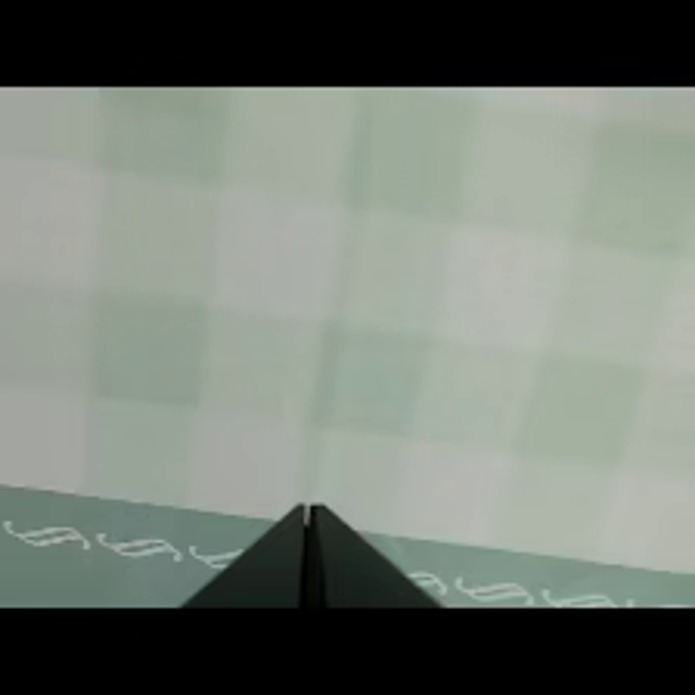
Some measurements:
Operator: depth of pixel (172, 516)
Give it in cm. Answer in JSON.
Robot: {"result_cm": 27.9}
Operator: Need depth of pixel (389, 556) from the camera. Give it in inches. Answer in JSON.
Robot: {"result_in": 11.3}
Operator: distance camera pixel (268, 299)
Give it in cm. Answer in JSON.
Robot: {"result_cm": 25.3}
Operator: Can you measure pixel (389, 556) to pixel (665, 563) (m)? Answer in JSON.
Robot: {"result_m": 0.112}
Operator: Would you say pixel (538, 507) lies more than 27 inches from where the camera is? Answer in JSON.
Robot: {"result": false}
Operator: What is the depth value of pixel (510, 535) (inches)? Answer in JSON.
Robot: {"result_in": 11.2}
